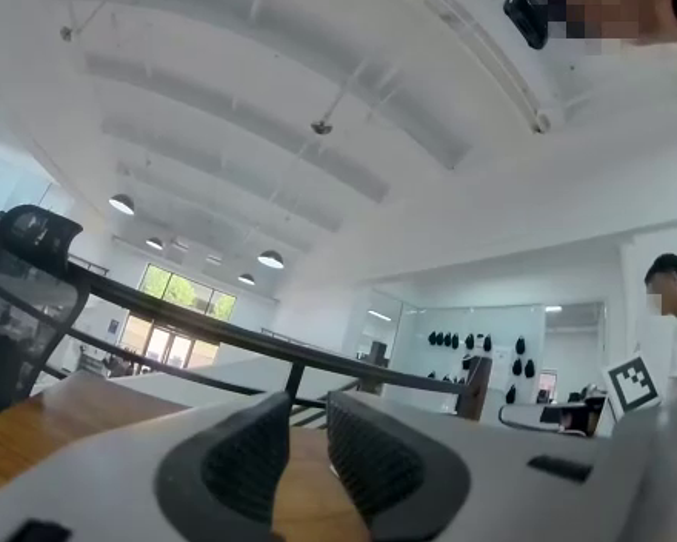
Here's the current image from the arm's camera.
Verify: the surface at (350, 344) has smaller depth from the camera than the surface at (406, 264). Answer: Nope
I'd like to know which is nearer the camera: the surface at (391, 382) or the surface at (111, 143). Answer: The surface at (391, 382)
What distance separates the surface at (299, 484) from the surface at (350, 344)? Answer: 3.6 m
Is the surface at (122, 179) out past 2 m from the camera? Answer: Yep
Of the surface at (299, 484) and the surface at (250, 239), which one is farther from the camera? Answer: The surface at (250, 239)
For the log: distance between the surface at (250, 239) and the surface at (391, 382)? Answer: 5.3 m
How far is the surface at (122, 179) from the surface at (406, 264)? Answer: 6.1 m
